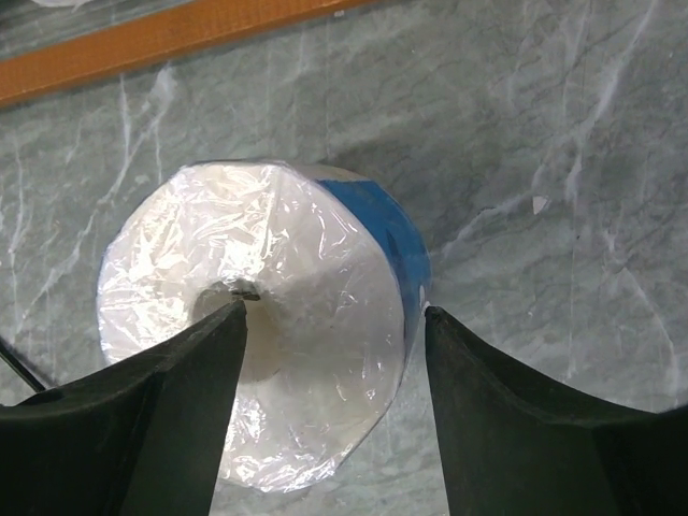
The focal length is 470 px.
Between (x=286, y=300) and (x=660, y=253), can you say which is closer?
(x=286, y=300)

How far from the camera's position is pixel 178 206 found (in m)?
0.148

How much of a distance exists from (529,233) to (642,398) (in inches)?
3.81

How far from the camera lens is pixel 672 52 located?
198 millimetres

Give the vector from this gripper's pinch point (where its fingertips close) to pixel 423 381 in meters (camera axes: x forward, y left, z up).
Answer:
(0.097, -0.046, -0.047)

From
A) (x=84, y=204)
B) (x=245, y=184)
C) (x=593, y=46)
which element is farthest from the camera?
(x=84, y=204)

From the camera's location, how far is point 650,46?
0.200m

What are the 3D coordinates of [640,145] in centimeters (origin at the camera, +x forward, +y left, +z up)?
(20.6, -13.3, 5.1)

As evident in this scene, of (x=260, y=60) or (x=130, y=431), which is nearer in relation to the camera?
(x=130, y=431)

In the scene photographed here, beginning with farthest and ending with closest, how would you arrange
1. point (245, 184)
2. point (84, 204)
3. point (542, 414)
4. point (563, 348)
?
point (84, 204)
point (563, 348)
point (245, 184)
point (542, 414)

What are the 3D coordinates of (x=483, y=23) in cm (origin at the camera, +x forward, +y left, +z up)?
(21.4, -6.5, 10.9)

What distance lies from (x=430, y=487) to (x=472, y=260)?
0.128 m

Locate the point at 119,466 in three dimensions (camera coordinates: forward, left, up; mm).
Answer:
(72, 35, -32)

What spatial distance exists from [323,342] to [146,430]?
0.231 feet

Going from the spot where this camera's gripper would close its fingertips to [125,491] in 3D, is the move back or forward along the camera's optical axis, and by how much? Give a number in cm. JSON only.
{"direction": "back", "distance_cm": 7.6}

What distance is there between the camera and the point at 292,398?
0.150 m

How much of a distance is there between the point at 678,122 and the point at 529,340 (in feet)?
0.390

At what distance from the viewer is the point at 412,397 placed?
249 millimetres

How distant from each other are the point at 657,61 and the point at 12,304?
1.265ft

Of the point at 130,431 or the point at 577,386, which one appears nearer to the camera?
the point at 130,431

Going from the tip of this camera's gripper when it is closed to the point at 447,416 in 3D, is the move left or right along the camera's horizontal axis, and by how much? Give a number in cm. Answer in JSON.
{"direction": "right", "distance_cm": 2.9}

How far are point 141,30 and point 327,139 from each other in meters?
0.104

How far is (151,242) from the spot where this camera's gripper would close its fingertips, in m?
0.064

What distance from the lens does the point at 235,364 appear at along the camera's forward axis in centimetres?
13.9

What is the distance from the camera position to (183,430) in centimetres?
9.8

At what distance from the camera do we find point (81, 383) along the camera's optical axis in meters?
0.084

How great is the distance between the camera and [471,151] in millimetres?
224
